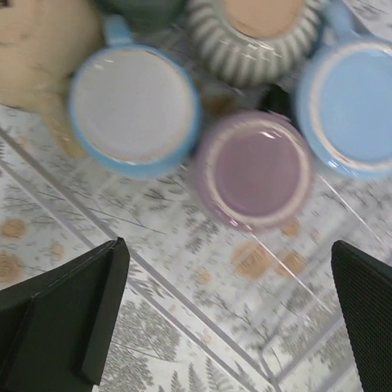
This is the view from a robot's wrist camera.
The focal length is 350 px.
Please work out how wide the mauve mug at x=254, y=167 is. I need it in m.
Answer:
0.08 m
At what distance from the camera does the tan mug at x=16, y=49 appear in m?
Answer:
0.21 m
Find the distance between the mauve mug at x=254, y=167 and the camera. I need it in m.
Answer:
0.23 m
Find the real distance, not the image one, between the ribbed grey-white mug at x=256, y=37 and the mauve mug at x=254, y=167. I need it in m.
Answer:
0.09 m
